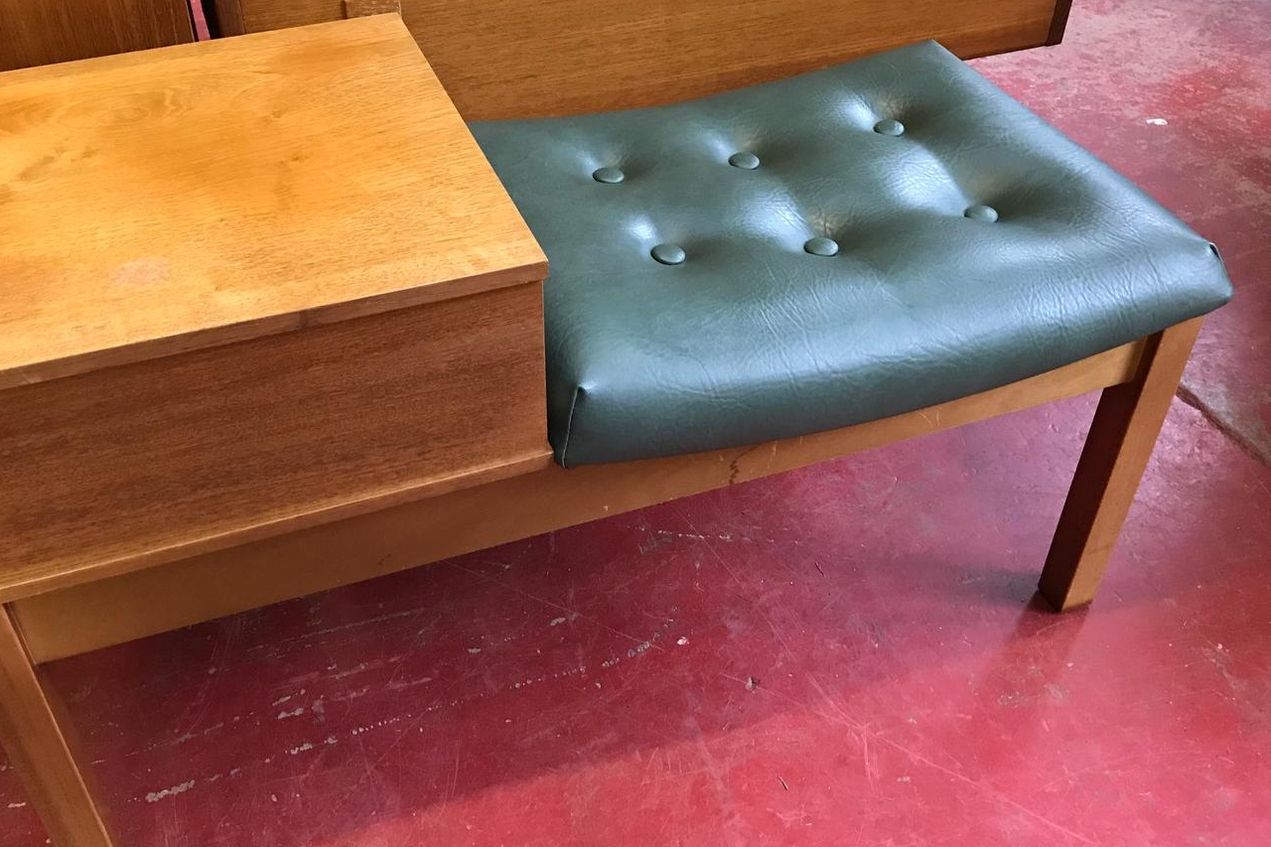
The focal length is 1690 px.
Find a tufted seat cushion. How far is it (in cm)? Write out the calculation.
Location: (824, 257)
Edge pixels: (550, 275), (1211, 245)
Span in the image = sqrt((1211 - 550)^2 + (275 - 245)^2) = 662 px
Real span ≈ 45.3 cm
Distance from the camera = focal length * real span / span in the image = 1690 * 45.3 / 662 = 115.6 cm
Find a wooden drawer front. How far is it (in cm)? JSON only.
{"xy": [719, 1], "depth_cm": 142.0}
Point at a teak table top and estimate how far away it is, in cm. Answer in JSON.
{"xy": [163, 212], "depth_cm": 100.7}
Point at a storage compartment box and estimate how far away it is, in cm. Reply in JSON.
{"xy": [181, 309], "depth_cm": 93.4}
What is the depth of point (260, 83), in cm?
112.8
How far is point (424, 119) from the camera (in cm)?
108.4
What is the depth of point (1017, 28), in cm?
157.6
